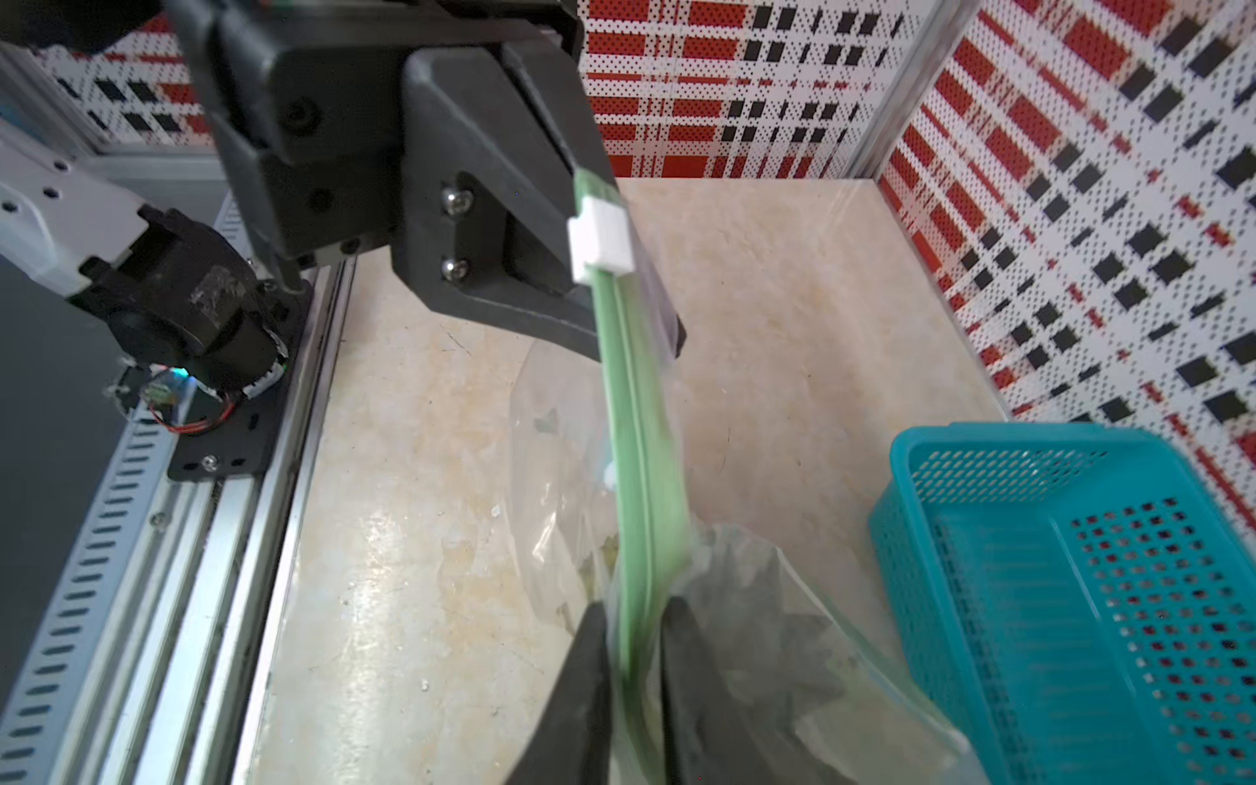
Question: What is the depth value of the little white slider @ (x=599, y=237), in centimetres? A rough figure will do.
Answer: 9

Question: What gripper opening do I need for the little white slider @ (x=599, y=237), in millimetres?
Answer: 13

